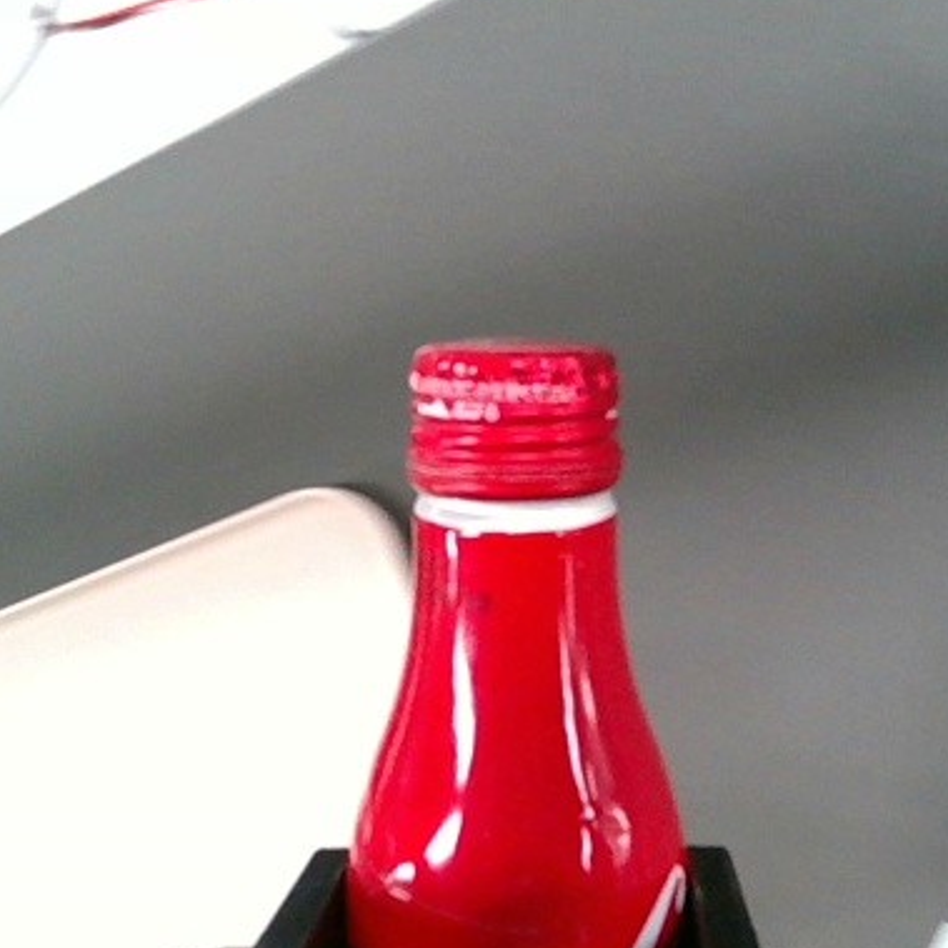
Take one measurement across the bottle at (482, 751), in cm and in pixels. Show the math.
Physical size ≈ 3.7 cm
Endpoints: (381, 751), (659, 751)
Size in pixels = 659 - 381 = 278 px
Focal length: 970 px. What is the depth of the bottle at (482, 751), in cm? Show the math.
Distance from the camera = focal length · physical size / size in pixels = 970 · 3.7 / 278 = 12.9 cm
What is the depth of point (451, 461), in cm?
11.7
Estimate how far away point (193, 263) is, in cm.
41.0
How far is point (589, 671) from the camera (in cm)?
12.2
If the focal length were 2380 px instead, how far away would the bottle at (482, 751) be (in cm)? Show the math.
Distance from the camera = focal length · physical size / size in pixels = 2380 · 3.7 / 278 = 31.7 cm
